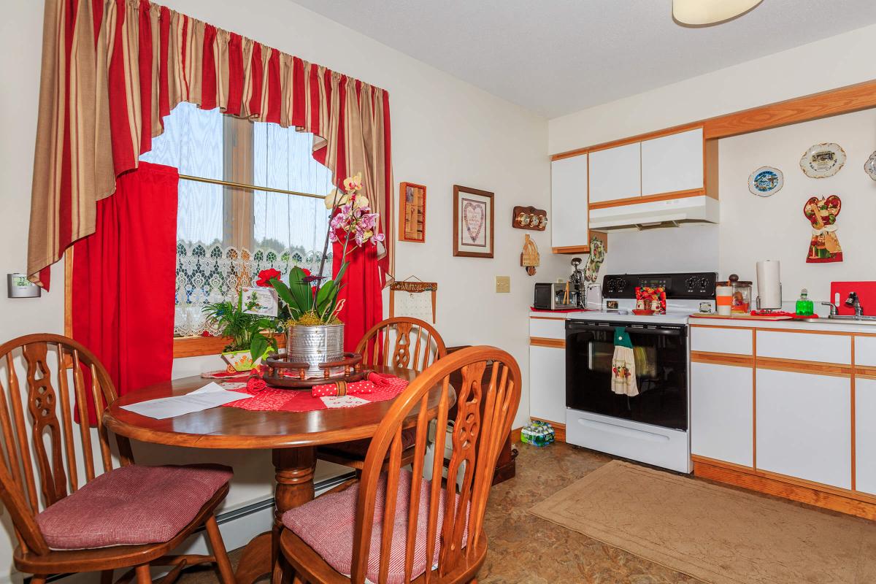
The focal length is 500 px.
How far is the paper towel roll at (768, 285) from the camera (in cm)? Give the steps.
Edge pixels: (768, 260), (770, 310)
True size ≈ 29.2 cm
Size in the image = sqrt((770 - 768)^2 + (310 - 260)^2) = 50 px
Depth = focal length * true size / size in the image = 500 * 29.2 / 50 = 292.0 cm
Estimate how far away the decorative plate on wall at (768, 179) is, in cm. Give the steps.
Edge pixels: (747, 181), (784, 181)
True size ≈ 23.3 cm
Size in the image = 784 - 747 = 37 px
Depth = focal length * true size / size in the image = 500 * 23.3 / 37 = 314.9 cm
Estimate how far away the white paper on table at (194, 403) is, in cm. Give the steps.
Edge pixels: (121, 407), (250, 395)
True size ≈ 37.6 cm
Size in the image = sqrt((250 - 121)^2 + (407 - 395)^2) = 130 px
Depth = focal length * true size / size in the image = 500 * 37.6 / 130 = 144.6 cm
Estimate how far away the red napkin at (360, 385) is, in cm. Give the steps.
Edge pixels: (313, 396), (395, 376)
True size ≈ 26.8 cm
Size in the image = sqrt((395 - 313)^2 + (396 - 376)^2) = 84 px
Depth = focal length * true size / size in the image = 500 * 26.8 / 84 = 159.5 cm
